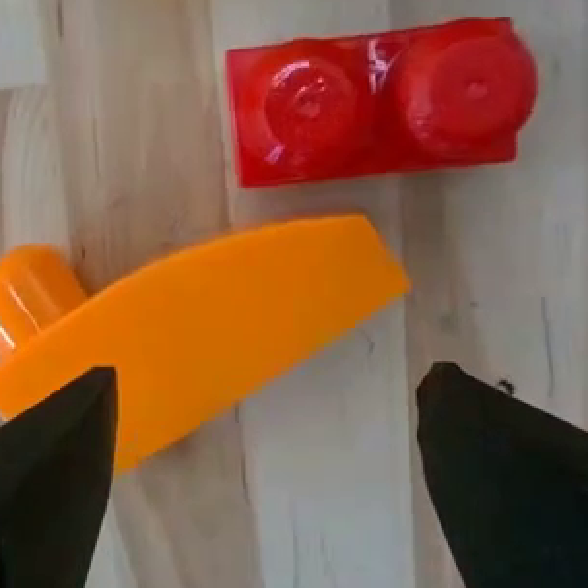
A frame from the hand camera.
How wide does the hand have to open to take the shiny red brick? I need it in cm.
Roughly 2.8 cm
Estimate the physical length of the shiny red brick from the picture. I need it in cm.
Roughly 6.1 cm
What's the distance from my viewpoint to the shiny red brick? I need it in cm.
Roughly 12.7 cm
